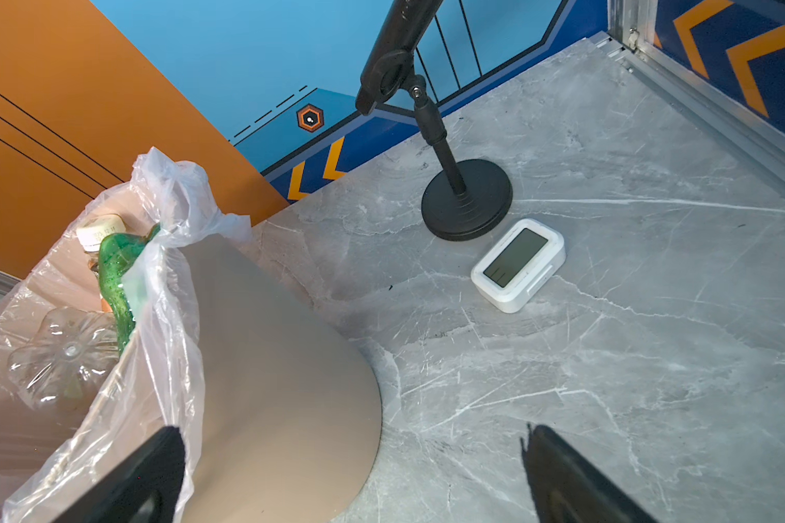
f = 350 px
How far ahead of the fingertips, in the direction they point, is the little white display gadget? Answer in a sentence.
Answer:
The forward offset of the little white display gadget from the gripper's fingertips along the gripper's axis is 243 mm.
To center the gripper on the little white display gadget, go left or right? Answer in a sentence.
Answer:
Aligning the TCP with the little white display gadget requires a shift to the right.
